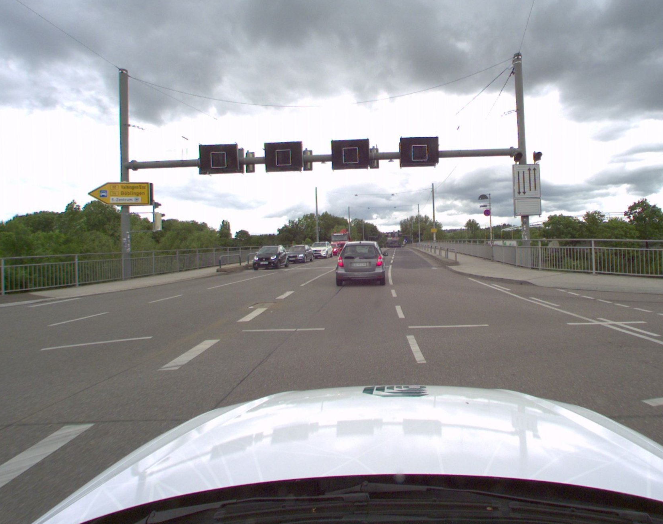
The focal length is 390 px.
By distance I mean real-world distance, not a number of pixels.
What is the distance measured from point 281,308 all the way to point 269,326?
2144 mm

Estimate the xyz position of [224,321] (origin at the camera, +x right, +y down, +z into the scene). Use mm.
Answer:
(-2158, 1206, 8676)

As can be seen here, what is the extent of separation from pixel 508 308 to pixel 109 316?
9.47 metres

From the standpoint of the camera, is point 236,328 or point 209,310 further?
point 209,310

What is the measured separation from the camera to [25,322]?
33.8ft

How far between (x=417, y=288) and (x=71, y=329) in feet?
29.2

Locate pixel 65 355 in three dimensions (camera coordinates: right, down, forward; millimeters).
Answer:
(-3925, 1365, 6650)

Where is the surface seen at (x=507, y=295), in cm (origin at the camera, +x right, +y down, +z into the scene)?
(501, 94, 1044)

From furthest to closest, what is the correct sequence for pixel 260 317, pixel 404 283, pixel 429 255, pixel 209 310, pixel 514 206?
pixel 429 255
pixel 514 206
pixel 404 283
pixel 209 310
pixel 260 317

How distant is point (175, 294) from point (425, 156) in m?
11.7

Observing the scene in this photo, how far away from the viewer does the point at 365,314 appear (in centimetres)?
847

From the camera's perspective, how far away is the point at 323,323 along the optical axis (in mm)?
7777

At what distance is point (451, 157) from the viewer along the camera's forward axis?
696 inches

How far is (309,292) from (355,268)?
169 centimetres

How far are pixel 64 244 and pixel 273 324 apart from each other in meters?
25.5

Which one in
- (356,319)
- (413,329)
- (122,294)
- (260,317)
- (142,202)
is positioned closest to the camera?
(413,329)

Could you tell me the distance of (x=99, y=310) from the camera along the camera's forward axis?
11.5 m

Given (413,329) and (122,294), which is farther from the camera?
(122,294)

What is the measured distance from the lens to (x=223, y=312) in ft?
32.2

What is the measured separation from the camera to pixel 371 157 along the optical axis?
60.0 feet

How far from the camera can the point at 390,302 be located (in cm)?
999

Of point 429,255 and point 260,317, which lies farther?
point 429,255

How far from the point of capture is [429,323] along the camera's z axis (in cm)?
734
